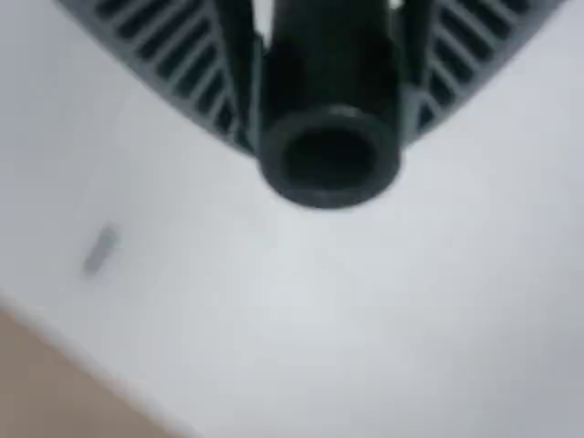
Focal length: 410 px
Roughly how far is the spot at (314,187) from the spot at (322,170) in the actual scene? Measure in centimetres. Digits only. -> 0.6
Estimate the camera's range to the spot at (327,144). Measure in centimetres. Digits only. -> 12.0
What's the camera depth reading for the spot at (322,170)? Measure in centimetres. Digits only. -> 11.9
For this image, is the spot at (314,187) less than 8 centimetres away from the camera? Return a boolean. -> false
